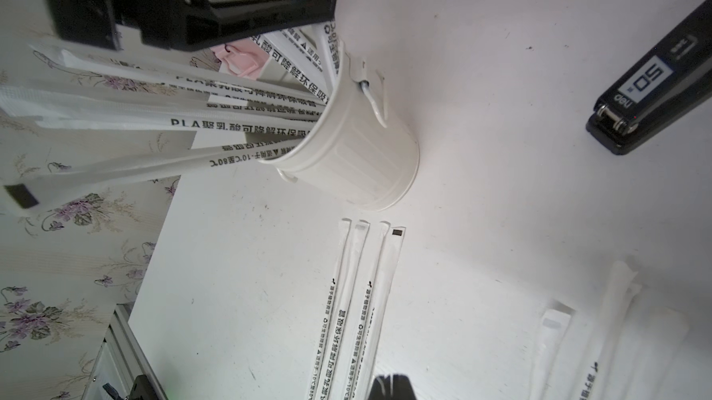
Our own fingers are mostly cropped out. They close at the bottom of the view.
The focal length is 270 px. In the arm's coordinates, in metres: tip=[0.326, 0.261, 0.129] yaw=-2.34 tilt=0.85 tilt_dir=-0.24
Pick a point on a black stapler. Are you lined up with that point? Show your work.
Black stapler: at (682, 72)
Going straight down, the gripper lands at: (471, 348)
Gap right in the picture ≈ 0.125 m
Gap up in the picture ≈ 0.137 m
Picture right, in the arm's axes = (cos(yaw), sin(yaw)) = (cos(-2.34), sin(-2.34)) = (-0.696, -0.718)
Picture up, in the arm's axes = (-sin(yaw), cos(yaw)) = (0.718, -0.696)
Move = gap right × picture right + gap up × picture up = 0.125 × (-0.696, -0.718) + 0.137 × (0.718, -0.696) = (0.011, -0.185) m
Target = tip + move = (0.326, 0.261) + (0.011, -0.185) = (0.337, 0.076) m
Length of the move = √(0.011² + (-0.185)²) = 0.185 m
Lined up (within 0.02 m)? 0.185 ≥ 0.02, so no
